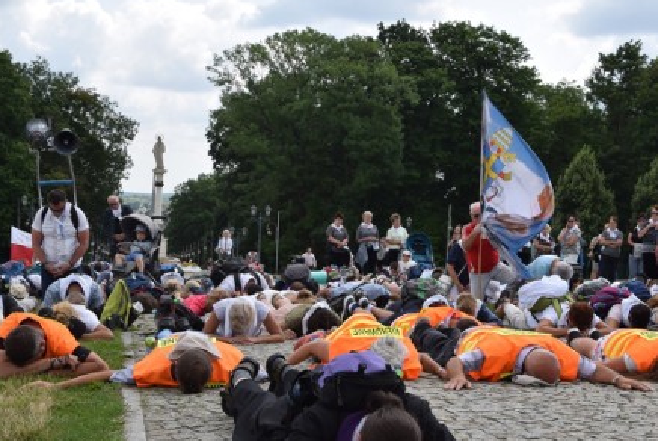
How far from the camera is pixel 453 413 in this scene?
29.0 feet

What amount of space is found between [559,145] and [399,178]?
14.4m

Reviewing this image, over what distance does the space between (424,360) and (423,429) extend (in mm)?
4946

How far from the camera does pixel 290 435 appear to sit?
6034 millimetres

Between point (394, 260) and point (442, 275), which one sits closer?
point (442, 275)

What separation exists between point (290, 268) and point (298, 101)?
4438cm

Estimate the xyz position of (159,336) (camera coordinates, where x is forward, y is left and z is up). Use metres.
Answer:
(13.34, 2.01, -1.37)

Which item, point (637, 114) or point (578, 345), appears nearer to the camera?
point (578, 345)

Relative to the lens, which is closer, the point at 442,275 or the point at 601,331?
the point at 601,331

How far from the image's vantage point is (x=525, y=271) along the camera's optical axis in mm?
16222

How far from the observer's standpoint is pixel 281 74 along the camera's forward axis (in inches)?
2683

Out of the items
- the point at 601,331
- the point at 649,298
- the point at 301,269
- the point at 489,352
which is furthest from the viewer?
the point at 301,269

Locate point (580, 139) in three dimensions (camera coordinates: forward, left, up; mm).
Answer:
(71225, -15906, 5110)

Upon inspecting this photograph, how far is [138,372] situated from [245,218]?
63083 mm

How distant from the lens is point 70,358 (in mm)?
10291

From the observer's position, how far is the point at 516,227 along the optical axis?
51.1 feet

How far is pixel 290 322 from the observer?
557 inches

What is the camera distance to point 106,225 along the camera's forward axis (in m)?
22.1

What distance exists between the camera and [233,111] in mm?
68248

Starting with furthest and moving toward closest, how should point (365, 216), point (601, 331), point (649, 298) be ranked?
point (365, 216)
point (649, 298)
point (601, 331)

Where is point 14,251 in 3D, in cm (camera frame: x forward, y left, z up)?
(2352, 655, -65)

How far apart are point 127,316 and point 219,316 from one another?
9.35ft

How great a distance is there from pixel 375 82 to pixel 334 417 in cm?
5793
